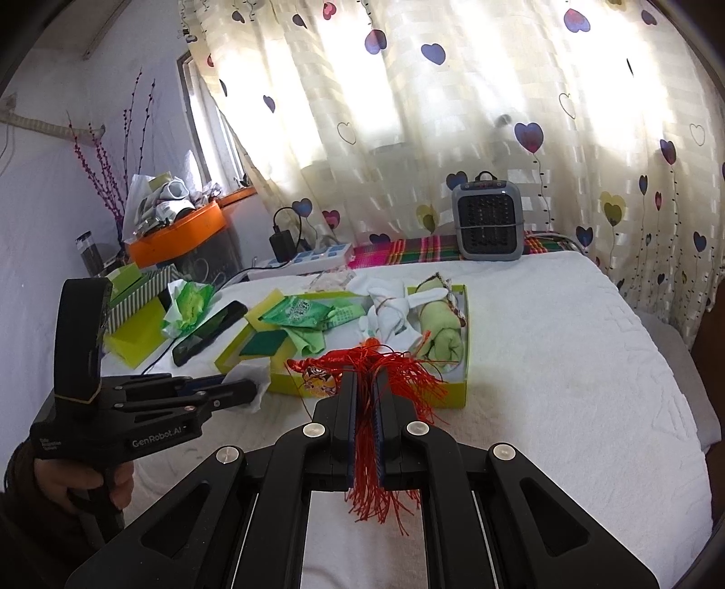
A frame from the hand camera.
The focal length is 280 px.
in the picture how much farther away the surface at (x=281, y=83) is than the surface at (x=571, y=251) about 2.4 inches
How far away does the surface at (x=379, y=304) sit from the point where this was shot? about 10.5 inches
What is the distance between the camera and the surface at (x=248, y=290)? about 21.4 inches
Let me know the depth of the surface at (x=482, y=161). about 17.7 inches
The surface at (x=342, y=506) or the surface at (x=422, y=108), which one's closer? the surface at (x=342, y=506)
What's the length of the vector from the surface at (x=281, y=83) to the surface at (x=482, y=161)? about 18.0 inches
